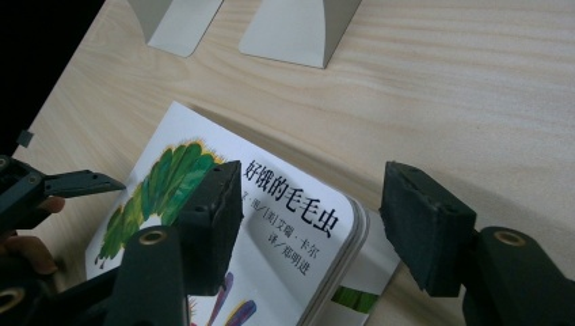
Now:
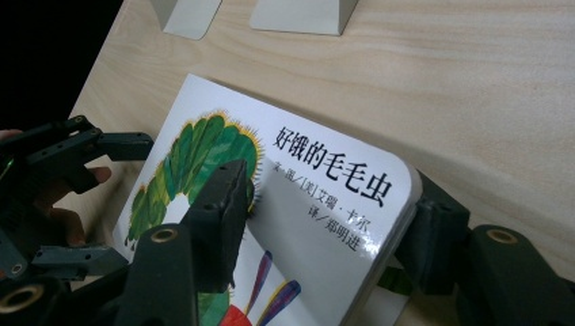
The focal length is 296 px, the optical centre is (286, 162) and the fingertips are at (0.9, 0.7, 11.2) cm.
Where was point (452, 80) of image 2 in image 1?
[417, 116]
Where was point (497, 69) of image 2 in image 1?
[451, 111]
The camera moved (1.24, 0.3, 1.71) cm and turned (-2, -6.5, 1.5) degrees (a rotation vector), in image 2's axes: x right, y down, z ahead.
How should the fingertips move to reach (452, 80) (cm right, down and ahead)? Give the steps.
Match in image 1: (417, 116)
Lens distortion: small
With the camera's turn undone = (417, 116) rotated by (2, 6.5, -1.5) degrees = (459, 98)
Parallax in y = 98 − 80 = 18 px
Pixels from centre = 98 − 162 = -64 px
Depth = (focal length × move down − pixels from centre × move ahead) ÷ parallax = (296 × 0.3 − (-64) × 1.71) ÷ 18 = (88.8 − (-109.44)) ÷ 18 = 198.24 ÷ 18 = 11.0 cm
Right of the camera = (x − centre x) × depth ÷ focal length = (452 − 286) × 11.0 ÷ 296 = 6.2 cm
Down from the camera = (y − centre y) × depth ÷ focal length = (80 − 162) × 11.0 ÷ 296 = -3.0 cm
From the fingertips = (right, down, depth) − fingertips = (6.2, -3.0, 11.0) − (0.9, 0.7, 11.2) = (5.3, -3.7, -0.2) cm
Would the fingertips close on that exact spot? no
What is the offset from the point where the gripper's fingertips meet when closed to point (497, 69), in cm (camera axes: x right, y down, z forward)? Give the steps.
Match in image 1: (451, 111)
Lens distortion: small
With the camera's turn undone = (451, 111) rotated by (2, 6.5, -1.5) degrees = (498, 91)
Parallax in y = 91 − 69 = 22 px
Pixels from centre = 91 − 162 = -71 px
Depth = (focal length × move down − pixels from centre × move ahead) ÷ parallax = (296 × 0.3 − (-71) × 1.71) ÷ 22 = (88.8 − (-121.41)) ÷ 22 = 210.21 ÷ 22 = 9.6 cm
Right of the camera = (x − centre x) × depth ÷ focal length = (497 − 286) × 9.6 ÷ 296 = 6.8 cm
Down from the camera = (y − centre y) × depth ÷ focal length = (69 − 162) × 9.6 ÷ 296 = -3.0 cm
From the fingertips = (right, down, depth) − fingertips = (6.8, -3.0, 9.6) − (0.9, 0.7, 11.2) = (5.9, -3.7, -1.6) cm
Would the fingertips close on that exact spot? no
